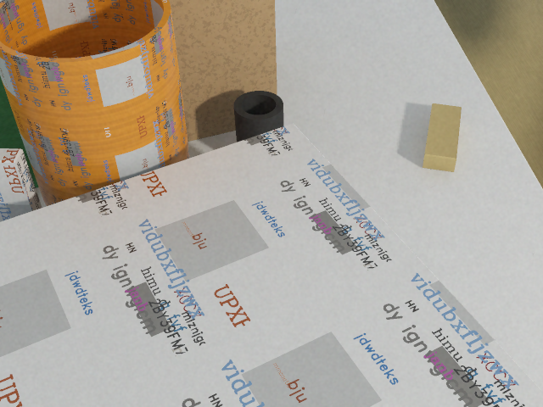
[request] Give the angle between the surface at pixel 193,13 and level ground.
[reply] Approx. 90°.
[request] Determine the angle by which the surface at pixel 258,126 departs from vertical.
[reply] Approx. 0°.
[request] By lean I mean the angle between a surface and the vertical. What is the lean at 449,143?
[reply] Approx. 90°.
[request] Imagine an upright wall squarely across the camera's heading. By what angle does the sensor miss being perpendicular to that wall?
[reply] Approx. 47°.
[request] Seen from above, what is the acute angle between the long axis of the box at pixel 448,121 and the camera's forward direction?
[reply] Approx. 16°.
